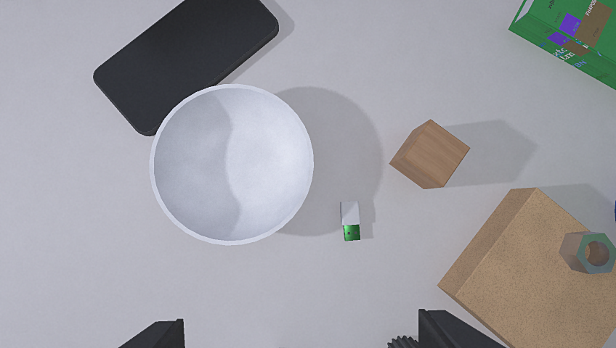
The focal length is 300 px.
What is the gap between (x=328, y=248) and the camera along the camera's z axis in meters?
0.236

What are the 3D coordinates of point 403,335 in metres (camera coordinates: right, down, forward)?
(0.073, 0.124, 0.231)

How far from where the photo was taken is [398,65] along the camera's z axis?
252 millimetres

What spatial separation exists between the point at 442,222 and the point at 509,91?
0.412 feet

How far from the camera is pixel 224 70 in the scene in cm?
23.8

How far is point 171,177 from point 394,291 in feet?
0.620

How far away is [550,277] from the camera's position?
21.1 cm

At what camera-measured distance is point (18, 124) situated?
9.31 inches

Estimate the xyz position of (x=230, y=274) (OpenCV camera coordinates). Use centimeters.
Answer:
(-5.9, 7.7, 23.1)

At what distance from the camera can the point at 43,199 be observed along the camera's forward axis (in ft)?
0.760

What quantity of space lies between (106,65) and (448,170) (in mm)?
269

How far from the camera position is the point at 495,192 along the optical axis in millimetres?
245

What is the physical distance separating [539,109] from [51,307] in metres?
0.415

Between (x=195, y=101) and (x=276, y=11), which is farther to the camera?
(x=276, y=11)

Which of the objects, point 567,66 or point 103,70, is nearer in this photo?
point 103,70

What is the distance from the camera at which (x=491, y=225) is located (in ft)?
0.759

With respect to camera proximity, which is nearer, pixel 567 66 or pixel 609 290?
pixel 609 290
